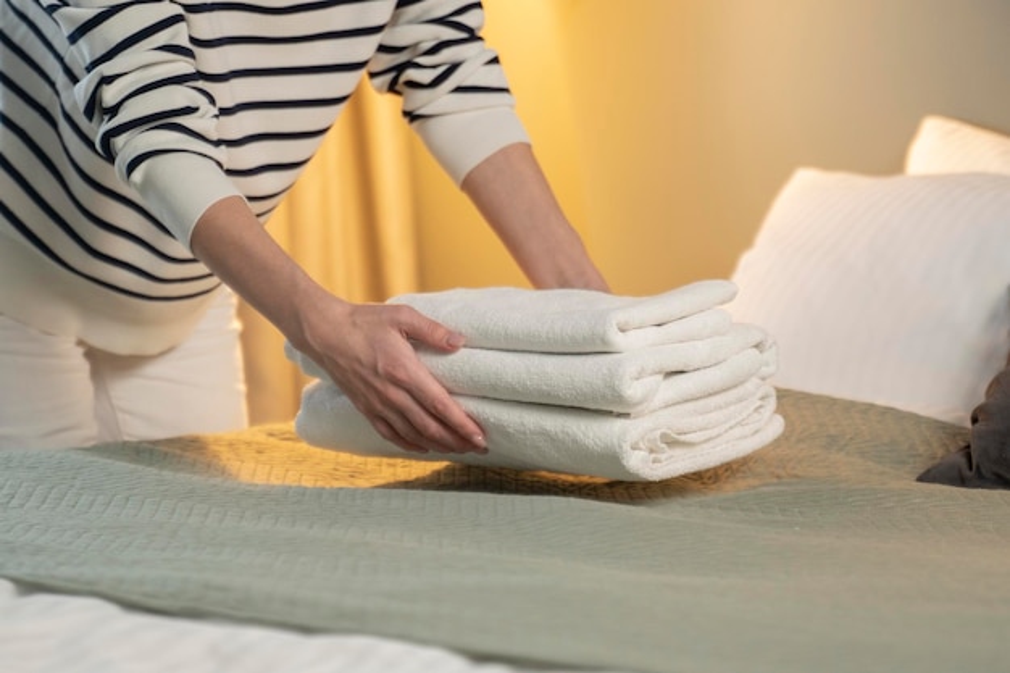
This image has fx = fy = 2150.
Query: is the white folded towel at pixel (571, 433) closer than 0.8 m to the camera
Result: nope
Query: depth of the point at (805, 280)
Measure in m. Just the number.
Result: 2.2
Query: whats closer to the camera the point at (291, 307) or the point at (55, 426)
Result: point at (291, 307)
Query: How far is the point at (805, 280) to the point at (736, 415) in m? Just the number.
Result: 0.5
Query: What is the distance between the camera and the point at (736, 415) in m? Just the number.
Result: 1.7
